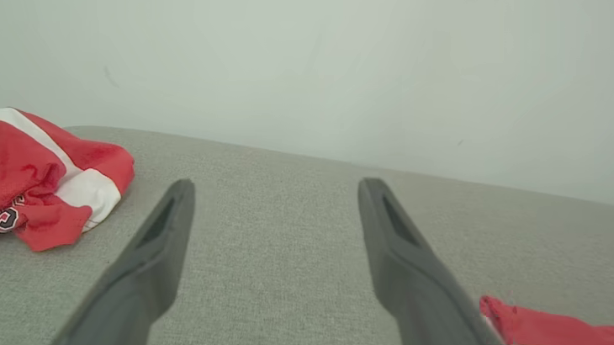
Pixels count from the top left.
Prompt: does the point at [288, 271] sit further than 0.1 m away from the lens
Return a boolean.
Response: True

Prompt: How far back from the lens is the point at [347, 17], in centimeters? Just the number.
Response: 61.8

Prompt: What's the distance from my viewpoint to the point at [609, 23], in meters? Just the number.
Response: 0.636

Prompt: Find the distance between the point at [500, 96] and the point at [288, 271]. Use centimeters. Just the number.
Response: 52.4

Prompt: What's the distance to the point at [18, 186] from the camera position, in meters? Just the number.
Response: 0.308

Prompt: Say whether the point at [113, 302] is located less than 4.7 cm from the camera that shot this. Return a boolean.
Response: False

